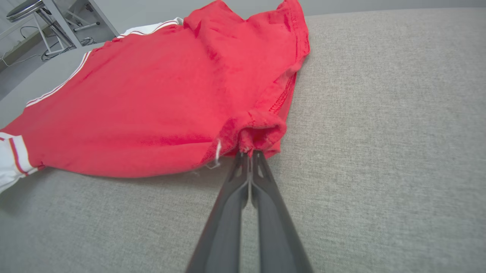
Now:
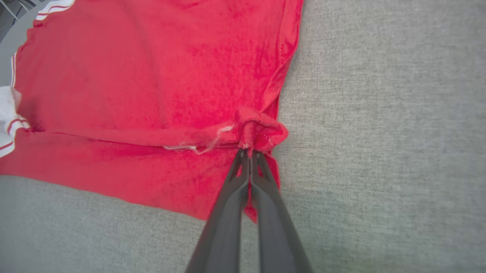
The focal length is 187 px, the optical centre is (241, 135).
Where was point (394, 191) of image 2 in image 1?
[398, 246]
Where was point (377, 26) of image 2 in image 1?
[374, 114]
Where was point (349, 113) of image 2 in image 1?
[356, 175]
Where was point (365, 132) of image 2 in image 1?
[371, 193]
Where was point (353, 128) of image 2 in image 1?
[360, 188]
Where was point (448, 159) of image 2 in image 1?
[439, 222]
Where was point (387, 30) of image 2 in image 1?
[382, 117]
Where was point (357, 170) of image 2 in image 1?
[365, 224]
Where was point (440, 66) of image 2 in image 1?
[424, 147]
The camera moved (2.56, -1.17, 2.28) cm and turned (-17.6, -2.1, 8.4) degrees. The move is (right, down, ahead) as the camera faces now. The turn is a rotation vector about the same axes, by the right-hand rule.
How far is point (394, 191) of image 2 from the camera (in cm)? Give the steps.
In image 1: (398, 246)
Lens distortion: too large to triangulate
Depth by eye ≈ 9.4 cm
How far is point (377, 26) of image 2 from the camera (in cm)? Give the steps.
In image 1: (374, 114)
Lens distortion: small
Without the rotation = (374, 114) rotated by (17.6, 2.1, -8.4) degrees = (390, 27)
Parallax in x = 390 − 377 = 13 px
Pixels from centre = 390 − 241 = 149 px
Depth = (focal length × move right − pixels from centre × move ahead) / parallax = (187 × 2.56 − 149 × 2.28) / 13 = (478.72 − 339.72) / 13 = 139 / 13 = 10.7 cm
